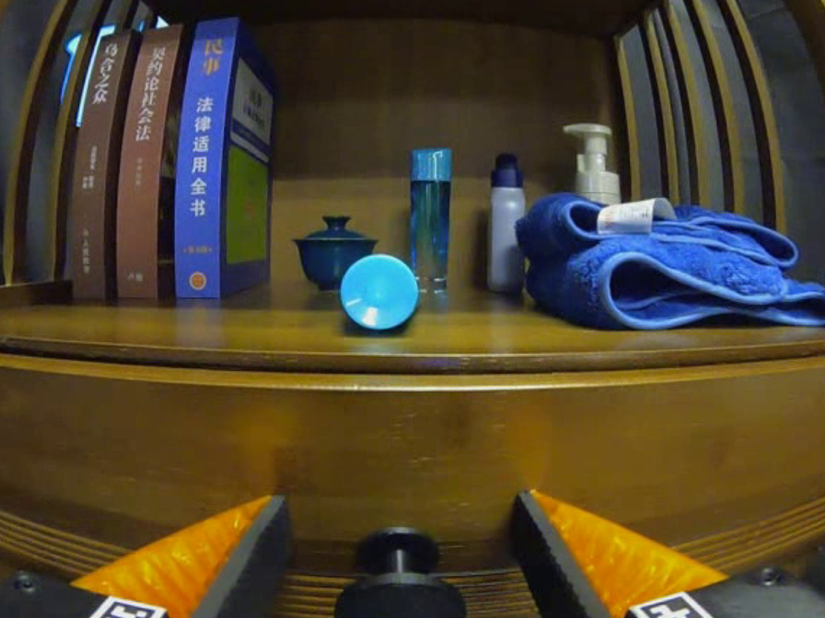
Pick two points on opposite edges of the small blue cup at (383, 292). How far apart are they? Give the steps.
Actual size ≈ 3.2 cm
Opposite edges: (340, 292), (418, 292)
Apparent size = 418 - 340 = 78 px
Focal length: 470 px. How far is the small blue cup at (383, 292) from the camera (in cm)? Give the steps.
Depth = focal length · actual size / apparent size = 470 · 3.2 / 78 = 19.3 cm
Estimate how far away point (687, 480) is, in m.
0.15
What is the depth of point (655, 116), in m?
0.42
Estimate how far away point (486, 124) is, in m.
0.48
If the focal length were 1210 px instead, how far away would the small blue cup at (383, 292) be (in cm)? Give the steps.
Depth = focal length · actual size / apparent size = 1210 · 3.2 / 78 = 49.6 cm
